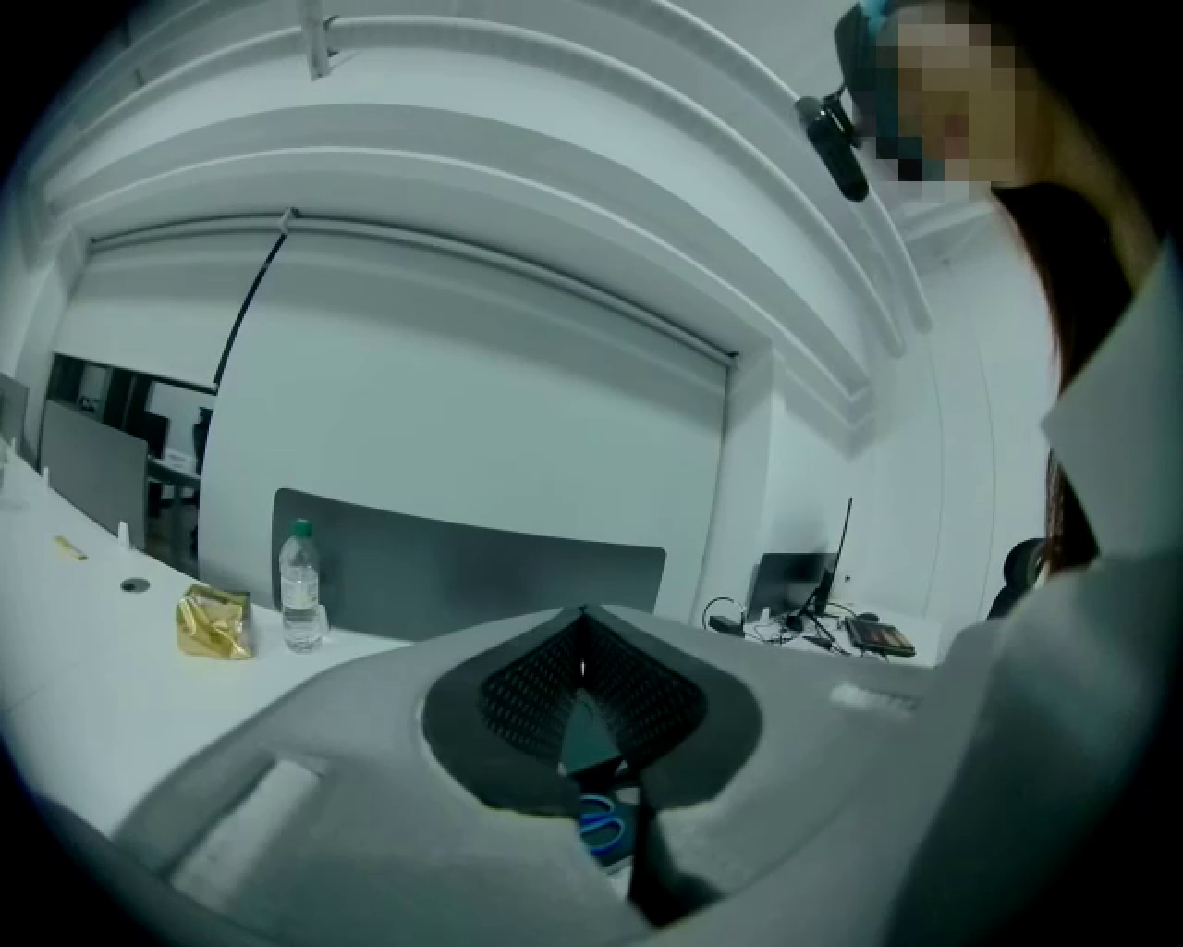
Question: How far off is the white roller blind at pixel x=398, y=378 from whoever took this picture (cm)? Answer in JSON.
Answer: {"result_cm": 65.6}

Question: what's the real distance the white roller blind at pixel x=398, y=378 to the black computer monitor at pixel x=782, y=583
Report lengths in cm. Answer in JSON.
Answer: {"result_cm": 141.5}

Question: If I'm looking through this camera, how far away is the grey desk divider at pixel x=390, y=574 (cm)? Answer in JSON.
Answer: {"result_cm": 42.6}

